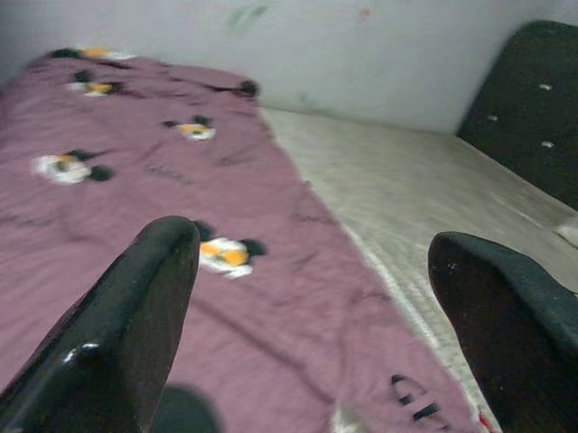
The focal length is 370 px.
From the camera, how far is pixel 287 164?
0.929 metres

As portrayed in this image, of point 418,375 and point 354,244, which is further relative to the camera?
point 354,244

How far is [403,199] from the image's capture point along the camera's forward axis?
1.020 metres

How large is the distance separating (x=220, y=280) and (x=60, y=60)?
85.2 cm

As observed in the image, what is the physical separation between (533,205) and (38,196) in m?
1.455

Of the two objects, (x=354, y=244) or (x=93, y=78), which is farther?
(x=93, y=78)

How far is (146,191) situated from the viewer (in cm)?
68.7

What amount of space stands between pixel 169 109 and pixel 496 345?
3.420 feet

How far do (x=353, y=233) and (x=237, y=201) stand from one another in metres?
0.261

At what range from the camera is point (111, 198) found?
0.646 metres

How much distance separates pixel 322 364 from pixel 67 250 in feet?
1.289

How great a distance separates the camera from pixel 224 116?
105.6 centimetres

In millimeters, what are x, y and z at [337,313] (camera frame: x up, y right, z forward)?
(-147, 69, 556)

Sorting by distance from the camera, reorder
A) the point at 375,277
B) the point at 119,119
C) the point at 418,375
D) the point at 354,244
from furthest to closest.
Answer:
the point at 119,119 > the point at 354,244 > the point at 375,277 > the point at 418,375

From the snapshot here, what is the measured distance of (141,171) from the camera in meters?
0.737

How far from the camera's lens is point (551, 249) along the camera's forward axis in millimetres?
1030

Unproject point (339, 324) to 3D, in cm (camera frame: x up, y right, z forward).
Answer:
(-15.9, 7.0, 54.1)

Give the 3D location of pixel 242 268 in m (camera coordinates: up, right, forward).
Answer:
(-0.084, -0.078, 0.588)

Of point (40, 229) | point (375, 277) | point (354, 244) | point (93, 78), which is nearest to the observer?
point (40, 229)

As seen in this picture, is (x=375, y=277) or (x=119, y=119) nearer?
(x=375, y=277)

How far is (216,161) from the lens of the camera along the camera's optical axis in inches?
33.47

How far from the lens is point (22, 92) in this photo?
0.871 metres

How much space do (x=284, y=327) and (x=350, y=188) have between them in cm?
55.2
